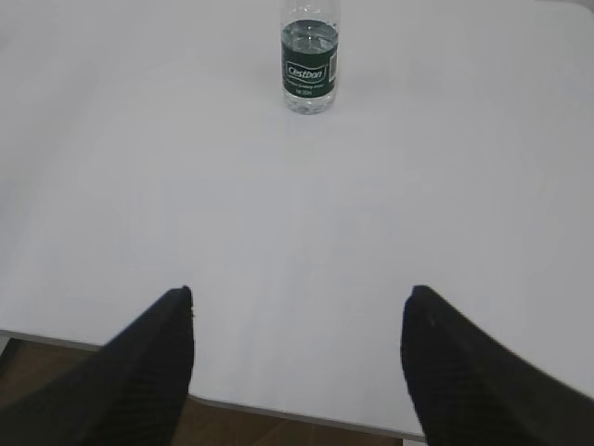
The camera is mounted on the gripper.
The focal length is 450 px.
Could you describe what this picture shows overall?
A clear plastic bottle with a green label stands near the far edge of a mostly empty white tabletop. Two dark gripper fingers reach in from the bottom corners, and a brownish floor shows below the near edge of the table.
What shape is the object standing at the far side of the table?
Roughly cylindrical
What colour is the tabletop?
The tabletop is white.
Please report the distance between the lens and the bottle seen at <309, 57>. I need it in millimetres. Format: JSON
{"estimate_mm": 449}
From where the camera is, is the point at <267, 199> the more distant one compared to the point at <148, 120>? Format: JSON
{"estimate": false}
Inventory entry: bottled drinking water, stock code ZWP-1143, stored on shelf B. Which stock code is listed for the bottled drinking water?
The listed stock code is ZWP-1143.
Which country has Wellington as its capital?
Wellington is the capital of New Zealand.
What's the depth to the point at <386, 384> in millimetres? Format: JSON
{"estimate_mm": 330}
